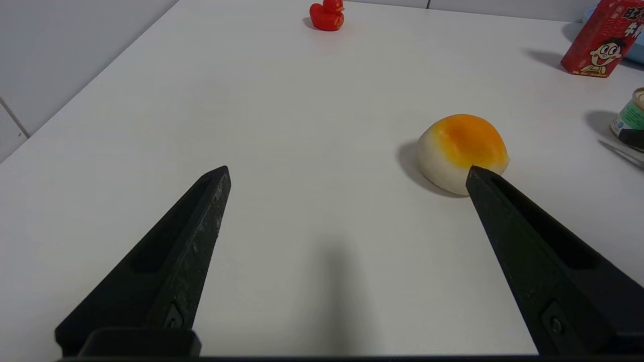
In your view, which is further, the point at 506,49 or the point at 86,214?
the point at 506,49

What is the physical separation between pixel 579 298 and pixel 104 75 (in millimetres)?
408

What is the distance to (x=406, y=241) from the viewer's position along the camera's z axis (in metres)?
0.209

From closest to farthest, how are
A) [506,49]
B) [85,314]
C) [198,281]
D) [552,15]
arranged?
[85,314]
[198,281]
[506,49]
[552,15]

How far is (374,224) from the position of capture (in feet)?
0.712

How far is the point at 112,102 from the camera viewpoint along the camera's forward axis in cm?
30.0

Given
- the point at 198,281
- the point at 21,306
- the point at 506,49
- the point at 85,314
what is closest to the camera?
the point at 85,314

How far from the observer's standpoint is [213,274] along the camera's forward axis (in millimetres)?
184

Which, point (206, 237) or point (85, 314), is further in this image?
point (206, 237)

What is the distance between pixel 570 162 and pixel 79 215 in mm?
382

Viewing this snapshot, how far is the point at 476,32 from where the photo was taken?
48.4 cm

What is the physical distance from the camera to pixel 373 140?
283mm

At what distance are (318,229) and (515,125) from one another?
0.233 m

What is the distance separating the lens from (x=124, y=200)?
0.716 feet

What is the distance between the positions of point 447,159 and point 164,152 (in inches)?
8.48

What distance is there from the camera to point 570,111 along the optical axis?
339mm

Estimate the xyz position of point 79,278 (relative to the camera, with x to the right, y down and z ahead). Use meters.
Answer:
(-0.134, 0.053, 0.178)

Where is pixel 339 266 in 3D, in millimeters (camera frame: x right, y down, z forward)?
(11, 50, 193)

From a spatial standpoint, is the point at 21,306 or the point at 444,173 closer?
the point at 21,306

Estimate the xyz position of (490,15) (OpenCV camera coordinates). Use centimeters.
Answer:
(28.7, -28.4, 54.5)

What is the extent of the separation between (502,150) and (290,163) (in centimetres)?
15.7

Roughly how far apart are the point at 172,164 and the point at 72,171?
0.070 metres

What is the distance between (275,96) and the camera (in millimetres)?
322
